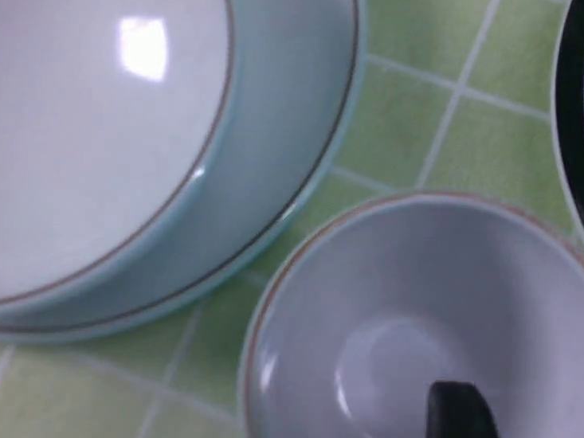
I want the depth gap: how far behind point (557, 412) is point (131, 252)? about 2.9 centimeters
